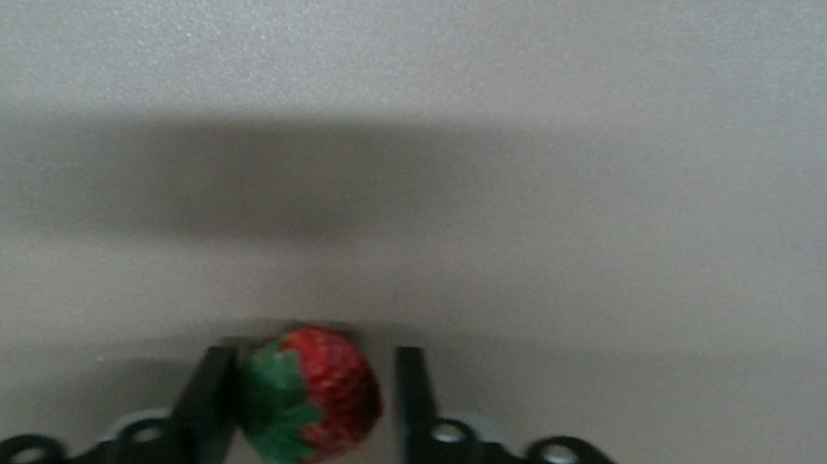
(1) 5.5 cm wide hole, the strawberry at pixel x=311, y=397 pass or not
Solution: Yes.
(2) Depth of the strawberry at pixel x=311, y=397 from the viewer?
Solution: ~14 cm.
